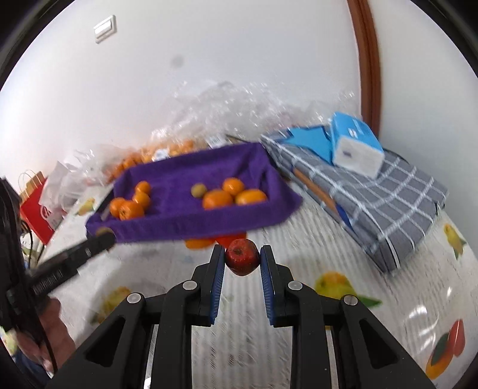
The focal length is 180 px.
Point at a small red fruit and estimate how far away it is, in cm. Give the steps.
Pixel: (243, 259)
Endpoints: (231, 243), (253, 270)
Apparent size = √((253 - 231)² + (270 - 243)²) = 35 px
Real size ≈ 2.3 cm
Depth = focal length × real size / apparent size = 180 × 2.3 / 35 = 11.8 cm
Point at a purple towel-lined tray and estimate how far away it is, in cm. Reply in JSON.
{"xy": [175, 215], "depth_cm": 21.9}
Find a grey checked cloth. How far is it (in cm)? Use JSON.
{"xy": [389, 212], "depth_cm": 17.9}
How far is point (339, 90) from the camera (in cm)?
43.8
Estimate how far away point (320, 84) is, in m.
0.432
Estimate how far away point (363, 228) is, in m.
0.170
